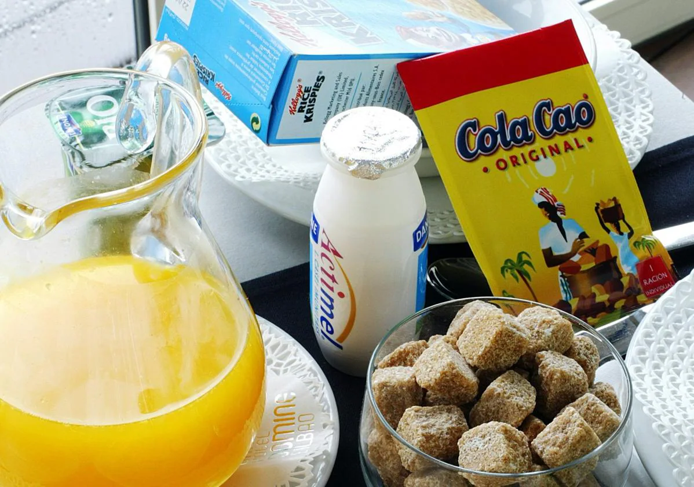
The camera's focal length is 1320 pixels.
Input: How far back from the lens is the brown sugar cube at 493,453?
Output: ~0.399 m
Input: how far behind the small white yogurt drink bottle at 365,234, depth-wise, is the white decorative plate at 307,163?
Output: ~0.111 m
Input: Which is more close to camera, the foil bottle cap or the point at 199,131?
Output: the point at 199,131
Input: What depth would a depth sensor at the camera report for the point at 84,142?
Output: ~0.438 m
